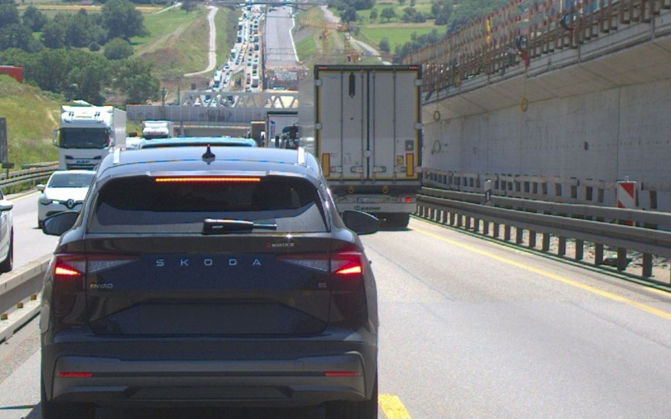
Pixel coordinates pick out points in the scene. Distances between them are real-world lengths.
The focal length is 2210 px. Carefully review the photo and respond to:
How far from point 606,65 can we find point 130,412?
42969mm

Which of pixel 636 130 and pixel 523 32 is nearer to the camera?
pixel 636 130

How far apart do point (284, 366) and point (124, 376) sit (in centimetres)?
80

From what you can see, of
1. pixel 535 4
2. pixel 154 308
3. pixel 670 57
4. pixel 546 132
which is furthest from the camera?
pixel 546 132

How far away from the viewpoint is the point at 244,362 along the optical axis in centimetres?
1098

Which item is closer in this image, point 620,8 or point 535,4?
point 620,8

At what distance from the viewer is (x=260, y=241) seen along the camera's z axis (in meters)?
11.0

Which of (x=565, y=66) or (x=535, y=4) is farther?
(x=535, y=4)

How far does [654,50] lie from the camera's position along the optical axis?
152ft

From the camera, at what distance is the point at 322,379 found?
1094cm

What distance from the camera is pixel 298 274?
11.0 meters

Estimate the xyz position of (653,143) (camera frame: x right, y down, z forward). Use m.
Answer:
(7.37, -1.53, 51.72)

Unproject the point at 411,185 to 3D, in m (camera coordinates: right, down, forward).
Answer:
(1.82, -0.58, 53.47)

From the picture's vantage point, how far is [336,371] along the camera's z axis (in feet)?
36.0

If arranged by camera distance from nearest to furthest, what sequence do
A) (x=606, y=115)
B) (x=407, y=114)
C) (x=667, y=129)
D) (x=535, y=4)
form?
(x=667, y=129) < (x=407, y=114) < (x=606, y=115) < (x=535, y=4)

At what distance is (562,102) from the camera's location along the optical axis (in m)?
69.2

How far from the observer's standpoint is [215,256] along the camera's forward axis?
35.9ft

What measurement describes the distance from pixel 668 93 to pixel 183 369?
40.0 metres

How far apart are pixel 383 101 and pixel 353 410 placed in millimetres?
42430

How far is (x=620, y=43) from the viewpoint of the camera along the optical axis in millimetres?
50234

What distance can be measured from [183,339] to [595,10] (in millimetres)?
42957

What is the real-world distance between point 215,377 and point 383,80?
42603mm

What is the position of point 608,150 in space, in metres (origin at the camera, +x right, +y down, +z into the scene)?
(7.13, -1.52, 58.24)
